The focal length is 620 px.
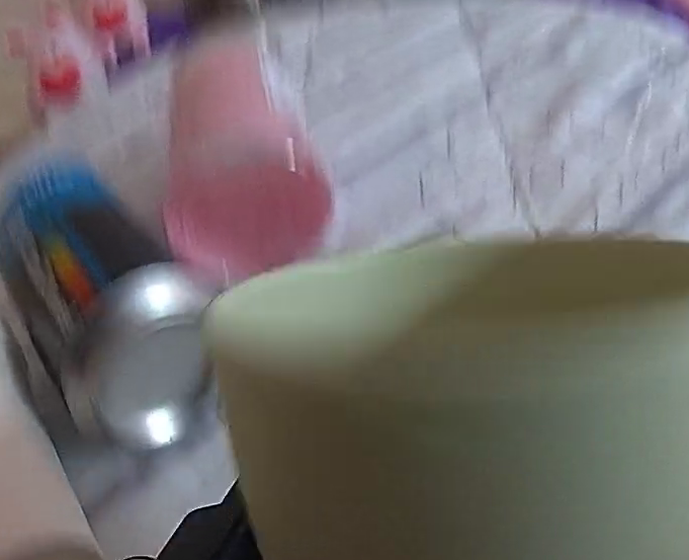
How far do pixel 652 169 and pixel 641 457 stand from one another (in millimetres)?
237

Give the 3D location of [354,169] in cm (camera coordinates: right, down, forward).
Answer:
(0.4, -5.3, 29.9)

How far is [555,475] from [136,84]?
1.455ft

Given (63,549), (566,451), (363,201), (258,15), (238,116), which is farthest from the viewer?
(258,15)

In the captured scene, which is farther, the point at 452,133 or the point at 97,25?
the point at 97,25

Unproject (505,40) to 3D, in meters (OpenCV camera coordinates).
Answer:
(0.100, -0.158, 0.377)

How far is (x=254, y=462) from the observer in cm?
7.9

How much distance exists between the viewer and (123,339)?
0.584 ft

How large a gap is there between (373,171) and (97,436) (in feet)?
0.572

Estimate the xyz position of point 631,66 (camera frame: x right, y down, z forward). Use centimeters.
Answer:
(16.8, -13.1, 33.1)

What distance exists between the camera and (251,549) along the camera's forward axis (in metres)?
0.091

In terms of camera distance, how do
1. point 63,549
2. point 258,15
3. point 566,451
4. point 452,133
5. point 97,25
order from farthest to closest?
1. point 258,15
2. point 97,25
3. point 452,133
4. point 63,549
5. point 566,451

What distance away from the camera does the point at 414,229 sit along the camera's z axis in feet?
0.854

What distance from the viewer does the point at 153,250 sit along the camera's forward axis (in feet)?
0.656

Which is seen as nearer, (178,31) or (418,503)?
(418,503)

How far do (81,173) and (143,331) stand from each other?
0.097 meters

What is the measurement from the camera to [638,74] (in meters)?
0.322

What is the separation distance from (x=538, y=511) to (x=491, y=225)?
0.201 metres

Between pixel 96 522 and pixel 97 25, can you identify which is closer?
pixel 96 522

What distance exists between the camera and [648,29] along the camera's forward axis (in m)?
0.365

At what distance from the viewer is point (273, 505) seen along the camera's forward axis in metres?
0.078

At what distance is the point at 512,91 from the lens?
0.329 metres

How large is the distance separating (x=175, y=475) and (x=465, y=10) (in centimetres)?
37.2
